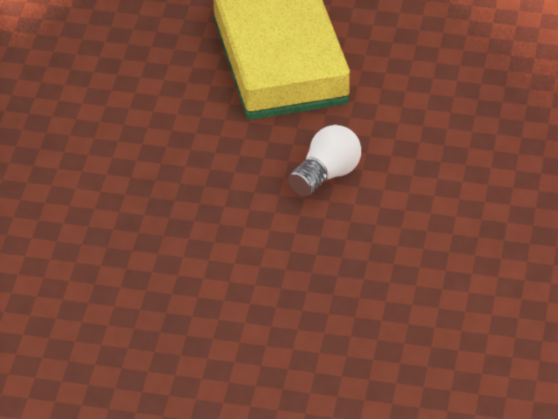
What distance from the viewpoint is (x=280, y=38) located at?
1.425m

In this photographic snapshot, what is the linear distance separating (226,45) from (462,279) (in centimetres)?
23.6

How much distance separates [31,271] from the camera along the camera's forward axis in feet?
4.337

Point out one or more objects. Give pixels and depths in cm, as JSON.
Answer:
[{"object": "sponge", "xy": [282, 56], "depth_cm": 141.3}]

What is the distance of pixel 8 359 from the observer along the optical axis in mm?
1274

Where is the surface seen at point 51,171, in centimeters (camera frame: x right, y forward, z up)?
(-13.4, 138.1, 2.2)

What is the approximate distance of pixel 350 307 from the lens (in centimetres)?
129.8

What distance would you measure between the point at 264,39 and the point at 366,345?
0.238m

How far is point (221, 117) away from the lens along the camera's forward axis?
1414 millimetres

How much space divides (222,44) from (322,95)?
8.5cm

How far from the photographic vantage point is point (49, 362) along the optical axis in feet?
4.171

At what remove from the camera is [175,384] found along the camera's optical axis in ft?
4.130

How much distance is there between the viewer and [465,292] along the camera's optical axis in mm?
1305

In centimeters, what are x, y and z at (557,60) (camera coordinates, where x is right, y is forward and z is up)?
(17.3, 144.8, 9.2)

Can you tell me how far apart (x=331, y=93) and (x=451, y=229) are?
0.126m
